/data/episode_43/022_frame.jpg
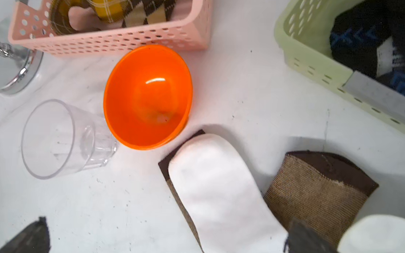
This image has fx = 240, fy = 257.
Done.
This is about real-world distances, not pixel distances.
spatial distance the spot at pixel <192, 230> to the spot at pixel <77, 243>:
0.171 meters
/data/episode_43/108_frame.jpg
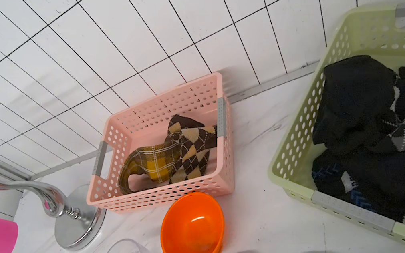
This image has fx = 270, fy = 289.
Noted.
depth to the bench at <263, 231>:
0.407 meters
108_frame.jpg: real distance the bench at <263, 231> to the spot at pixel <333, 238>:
0.095 meters
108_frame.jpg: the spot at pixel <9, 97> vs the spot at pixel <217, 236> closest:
The spot at pixel <217, 236>
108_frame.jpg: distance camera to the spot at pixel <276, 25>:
0.498 meters
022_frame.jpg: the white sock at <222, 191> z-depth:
0.276 meters
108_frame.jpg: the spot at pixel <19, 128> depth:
0.697 meters
